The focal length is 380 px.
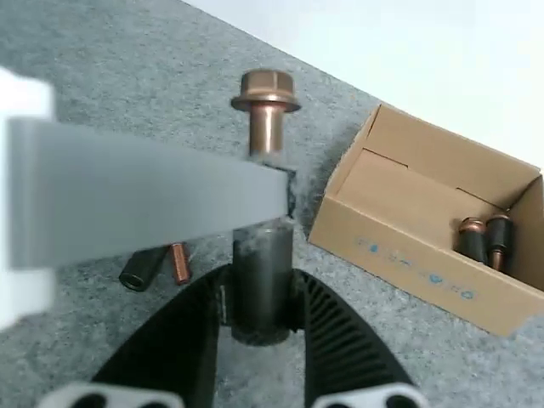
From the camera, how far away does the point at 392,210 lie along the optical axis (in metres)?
0.34

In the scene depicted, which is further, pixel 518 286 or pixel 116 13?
pixel 116 13

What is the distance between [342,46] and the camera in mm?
474

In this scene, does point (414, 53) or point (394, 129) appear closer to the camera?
point (394, 129)

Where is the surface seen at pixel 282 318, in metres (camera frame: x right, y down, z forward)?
(0.000, 0.034, 0.114)

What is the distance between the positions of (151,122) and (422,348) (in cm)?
29.3

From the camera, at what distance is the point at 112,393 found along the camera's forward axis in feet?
0.23

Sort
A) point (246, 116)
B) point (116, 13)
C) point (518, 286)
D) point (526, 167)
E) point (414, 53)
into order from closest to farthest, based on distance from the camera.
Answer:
point (518, 286), point (526, 167), point (246, 116), point (414, 53), point (116, 13)

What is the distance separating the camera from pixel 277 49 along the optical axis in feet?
1.72

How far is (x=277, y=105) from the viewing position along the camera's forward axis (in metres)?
0.11

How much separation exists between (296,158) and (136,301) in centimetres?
19.4

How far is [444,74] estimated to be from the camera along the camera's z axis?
1.393 ft

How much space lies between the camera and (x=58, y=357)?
0.662 ft

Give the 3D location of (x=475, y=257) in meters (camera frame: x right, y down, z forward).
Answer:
(0.147, 0.041, 0.293)

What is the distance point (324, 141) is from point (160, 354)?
0.33 metres

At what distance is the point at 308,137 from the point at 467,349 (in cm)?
23.6

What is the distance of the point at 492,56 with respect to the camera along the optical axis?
0.39 meters

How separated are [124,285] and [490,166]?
31.5 centimetres

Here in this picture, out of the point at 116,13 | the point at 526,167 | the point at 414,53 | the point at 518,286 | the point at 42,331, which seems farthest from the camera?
the point at 116,13

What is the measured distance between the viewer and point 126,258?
252mm

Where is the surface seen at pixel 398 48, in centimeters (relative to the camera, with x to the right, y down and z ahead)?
(13.3, -17.7, 43.9)

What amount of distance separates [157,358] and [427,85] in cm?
44.1

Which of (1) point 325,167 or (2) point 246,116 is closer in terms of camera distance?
(1) point 325,167
